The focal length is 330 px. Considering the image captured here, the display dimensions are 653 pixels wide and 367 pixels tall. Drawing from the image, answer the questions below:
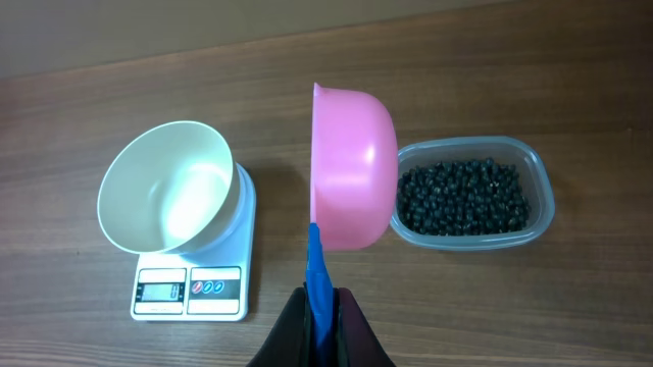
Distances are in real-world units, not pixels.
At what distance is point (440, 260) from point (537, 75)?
0.992 feet

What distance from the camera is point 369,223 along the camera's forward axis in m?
0.116

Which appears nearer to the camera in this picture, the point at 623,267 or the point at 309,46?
the point at 623,267

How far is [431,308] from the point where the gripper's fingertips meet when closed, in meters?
0.312

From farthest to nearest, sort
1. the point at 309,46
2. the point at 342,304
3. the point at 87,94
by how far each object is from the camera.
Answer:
the point at 87,94 → the point at 309,46 → the point at 342,304

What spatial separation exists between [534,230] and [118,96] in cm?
68.1

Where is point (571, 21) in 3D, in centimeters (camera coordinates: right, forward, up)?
(37.1, 48.8, 24.0)

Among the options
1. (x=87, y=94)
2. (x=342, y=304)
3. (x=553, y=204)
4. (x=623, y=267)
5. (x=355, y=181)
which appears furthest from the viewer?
(x=87, y=94)

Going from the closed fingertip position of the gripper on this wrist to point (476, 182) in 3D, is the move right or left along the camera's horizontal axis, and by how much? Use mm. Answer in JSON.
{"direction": "right", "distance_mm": 168}

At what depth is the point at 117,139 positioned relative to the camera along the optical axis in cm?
56.0

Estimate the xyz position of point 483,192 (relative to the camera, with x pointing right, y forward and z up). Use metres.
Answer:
(0.172, 0.354, -0.010)

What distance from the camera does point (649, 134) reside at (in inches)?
15.69

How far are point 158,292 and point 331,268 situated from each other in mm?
217

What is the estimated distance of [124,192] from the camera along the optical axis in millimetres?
407

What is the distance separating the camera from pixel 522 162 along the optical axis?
34.9cm

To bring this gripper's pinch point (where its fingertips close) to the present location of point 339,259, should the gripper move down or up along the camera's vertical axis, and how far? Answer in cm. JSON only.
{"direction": "down", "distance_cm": 5.9}

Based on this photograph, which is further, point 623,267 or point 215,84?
point 215,84

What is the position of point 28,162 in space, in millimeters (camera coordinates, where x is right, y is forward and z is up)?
(-520, 577, 36)

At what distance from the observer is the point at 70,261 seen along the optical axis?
1.559 feet

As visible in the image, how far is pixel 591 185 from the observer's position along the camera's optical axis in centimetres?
38.7

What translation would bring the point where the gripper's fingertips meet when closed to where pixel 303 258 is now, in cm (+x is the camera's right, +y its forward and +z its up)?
(-2.4, 31.8, -5.9)

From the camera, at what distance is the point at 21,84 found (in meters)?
0.677

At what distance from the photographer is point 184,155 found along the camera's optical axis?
440 millimetres

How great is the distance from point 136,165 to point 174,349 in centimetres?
23.1

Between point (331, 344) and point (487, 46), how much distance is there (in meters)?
0.547

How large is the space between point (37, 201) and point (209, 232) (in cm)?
38.4

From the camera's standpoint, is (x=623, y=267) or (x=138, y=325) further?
(x=138, y=325)
